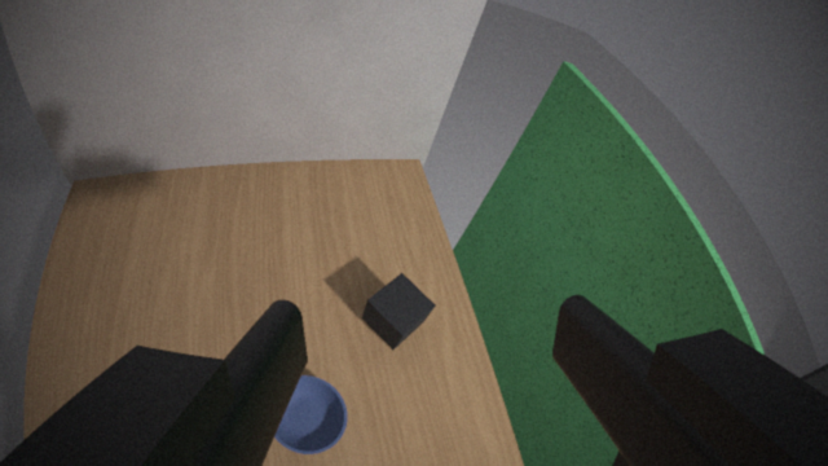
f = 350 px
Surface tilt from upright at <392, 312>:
89°
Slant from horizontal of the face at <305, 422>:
0°
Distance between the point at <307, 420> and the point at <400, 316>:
13.8 centimetres
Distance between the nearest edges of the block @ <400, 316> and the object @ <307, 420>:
7.7 centimetres
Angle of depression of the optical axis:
51°
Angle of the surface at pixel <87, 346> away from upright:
90°
